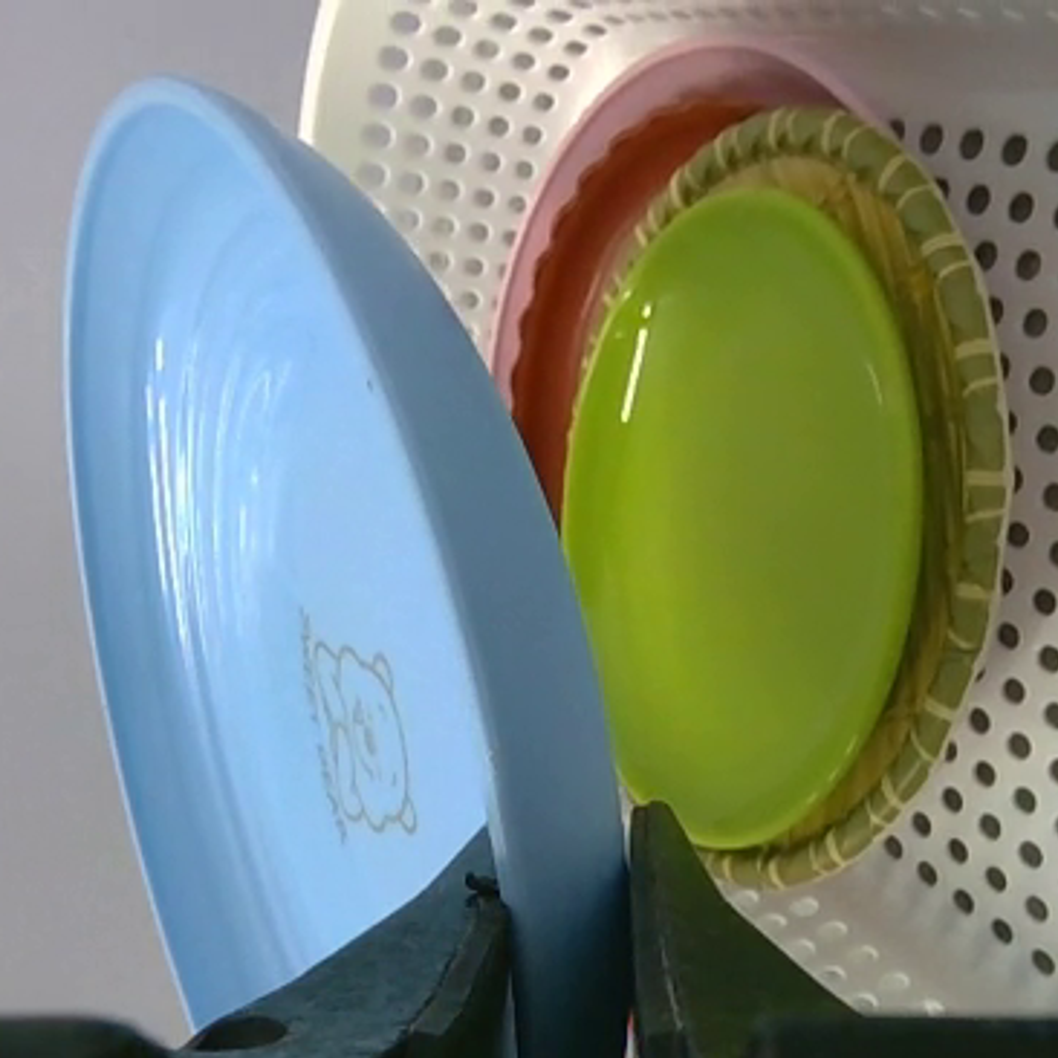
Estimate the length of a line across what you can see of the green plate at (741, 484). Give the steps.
Physical size: about 14.4 cm
Edges: (742, 192), (742, 845)
Size in the image = 845 - 192 = 653 px
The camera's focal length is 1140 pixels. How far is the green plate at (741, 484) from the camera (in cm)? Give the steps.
Distance = focal length * physical size / size in the image = 1140 * 14.4 / 653 = 25.1 cm
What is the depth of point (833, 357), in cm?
22.6
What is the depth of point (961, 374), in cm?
19.9
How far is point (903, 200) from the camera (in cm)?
21.1
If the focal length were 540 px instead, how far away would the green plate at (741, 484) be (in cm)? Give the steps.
Distance = focal length * physical size / size in the image = 540 * 14.4 / 653 = 11.9 cm
